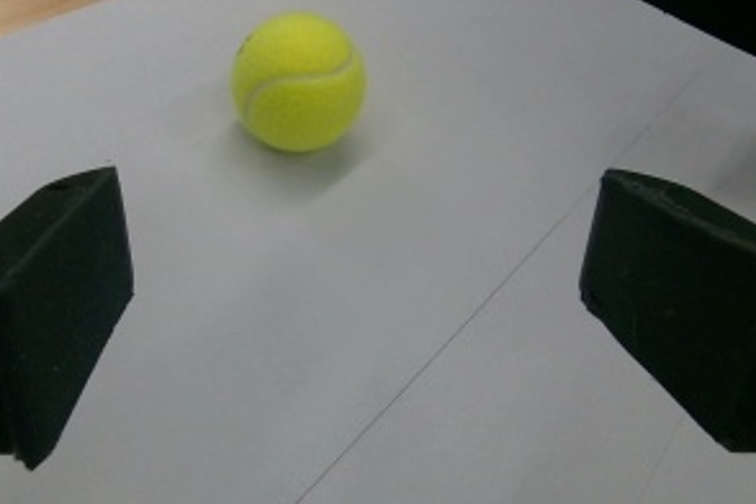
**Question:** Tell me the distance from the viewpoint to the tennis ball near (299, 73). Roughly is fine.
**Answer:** 25 centimetres

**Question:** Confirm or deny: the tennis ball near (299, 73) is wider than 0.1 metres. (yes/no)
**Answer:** No

